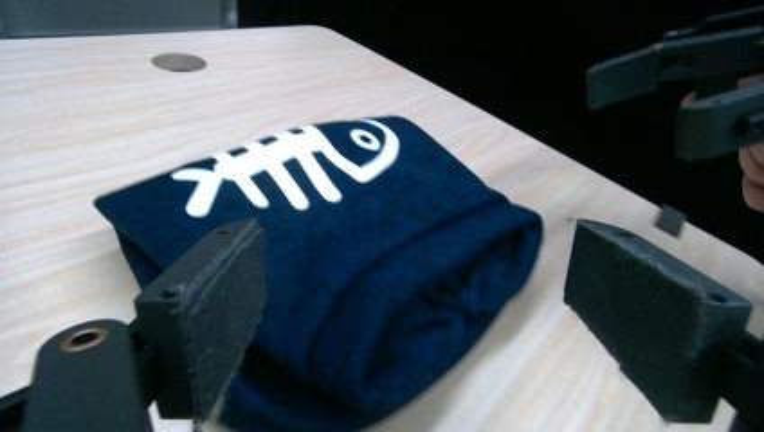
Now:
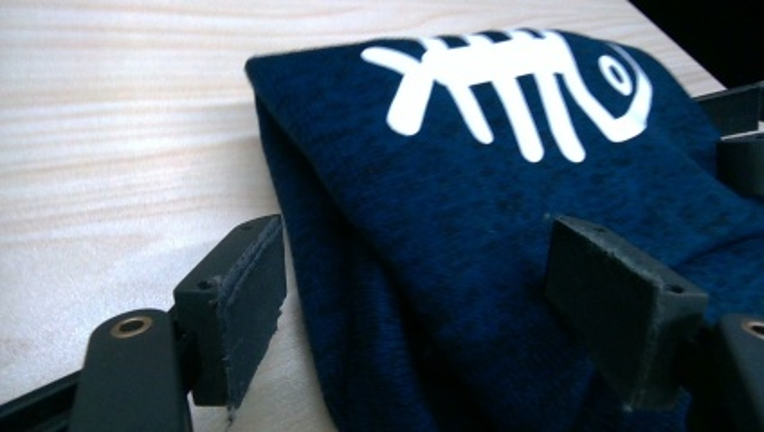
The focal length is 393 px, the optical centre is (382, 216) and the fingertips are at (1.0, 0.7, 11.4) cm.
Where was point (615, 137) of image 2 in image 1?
[363, 179]
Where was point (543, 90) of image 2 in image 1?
[304, 165]
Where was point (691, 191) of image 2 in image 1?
[414, 197]
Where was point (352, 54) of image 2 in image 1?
[164, 178]
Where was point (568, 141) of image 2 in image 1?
[328, 190]
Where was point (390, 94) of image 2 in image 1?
[188, 195]
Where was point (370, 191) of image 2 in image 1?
[176, 254]
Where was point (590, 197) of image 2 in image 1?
[345, 219]
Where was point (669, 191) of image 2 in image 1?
[400, 201]
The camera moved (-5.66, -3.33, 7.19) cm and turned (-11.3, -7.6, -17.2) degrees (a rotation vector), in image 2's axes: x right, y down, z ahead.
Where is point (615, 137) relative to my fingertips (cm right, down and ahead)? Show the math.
Match in image 1: (363, 179)
Lens distortion: small
Corrected for the turn = (363, 179) rotated by (11.3, 7.6, 17.2) degrees = (439, 103)
Shift in x = 439 - 615 = -176 px
Pixels from centre = 439 - 382 = 57 px
Depth = (focal length × move right - pixels from centre × move ahead) / shift = (393 × (-5.66) - 57 × 7.19) / (-176) = (-2224.38 - 409.83) / (-176) = -2634.21 / (-176) = 15.0 cm
Right of the camera = (x - centre x) × depth / focal length = (615 - 382) × 15.0 / 393 = 8.9 cm
Down from the camera = (y - centre y) × depth / focal length = (137 - 216) × 15.0 / 393 = -3.0 cm
Offset = (right, down, depth) - fingertips = (8.9, -3.0, 15.0) - (1.0, 0.7, 11.4) = (7.9, -3.7, 3.6) cm
Is that point where the fingertips would close? no
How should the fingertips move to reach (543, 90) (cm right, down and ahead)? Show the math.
Match in image 1: (304, 165)
Lens distortion: small
Corrected for the turn = (304, 165) rotated by (11.3, 7.6, 17.2) degrees = (385, 71)
Shift in x = 385 - 543 = -158 px
Pixels from centre = 385 - 382 = 3 px
Depth = (focal length × move right - pixels from centre × move ahead) / shift = (393 × (-5.66) - 3 × 7.19) / (-158) = (-2224.38 - 21.57) / (-158) = -2245.95 / (-158) = 14.2 cm
Right of the camera = (x - centre x) × depth / focal length = (543 - 382) × 14.2 / 393 = 5.8 cm
Down from the camera = (y - centre y) × depth / focal length = (90 - 216) × 14.2 / 393 = -4.6 cm
Offset = (right, down, depth) - fingertips = (5.8, -4.6, 14.2) - (1.0, 0.7, 11.4) = (4.8, -5.3, 2.8) cm
Is that point where the fingertips would close? no
